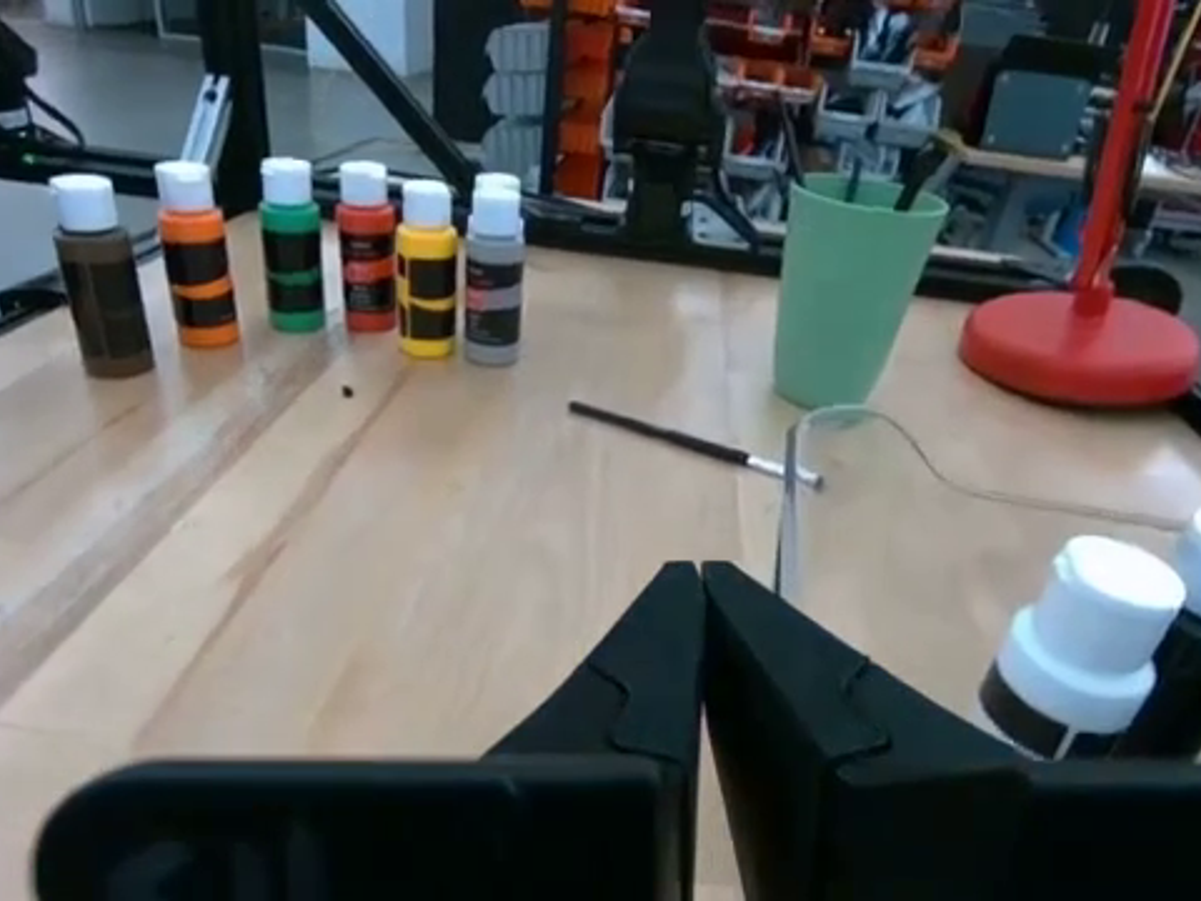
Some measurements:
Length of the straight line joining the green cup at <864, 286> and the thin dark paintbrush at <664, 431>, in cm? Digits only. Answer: 13.4
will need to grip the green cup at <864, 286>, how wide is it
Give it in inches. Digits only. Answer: 2.8
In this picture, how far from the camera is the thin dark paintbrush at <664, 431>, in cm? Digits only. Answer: 43.9
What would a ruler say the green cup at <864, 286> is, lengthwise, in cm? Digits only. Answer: 13.4
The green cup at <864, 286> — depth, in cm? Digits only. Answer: 44.1
